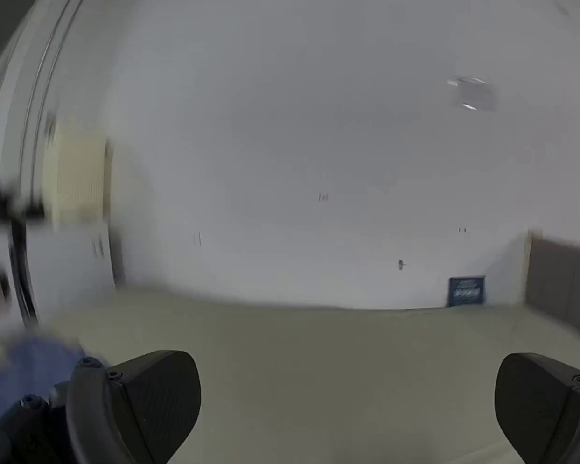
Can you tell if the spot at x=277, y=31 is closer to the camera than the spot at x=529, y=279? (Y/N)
N

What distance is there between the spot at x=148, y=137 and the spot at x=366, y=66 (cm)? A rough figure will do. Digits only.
126

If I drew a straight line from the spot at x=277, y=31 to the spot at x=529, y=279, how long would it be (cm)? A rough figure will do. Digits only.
170

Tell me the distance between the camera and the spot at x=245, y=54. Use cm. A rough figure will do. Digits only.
120

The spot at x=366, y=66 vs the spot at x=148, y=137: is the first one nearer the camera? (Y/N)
Y

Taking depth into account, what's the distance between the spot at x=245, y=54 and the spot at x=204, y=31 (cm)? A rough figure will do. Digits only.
41

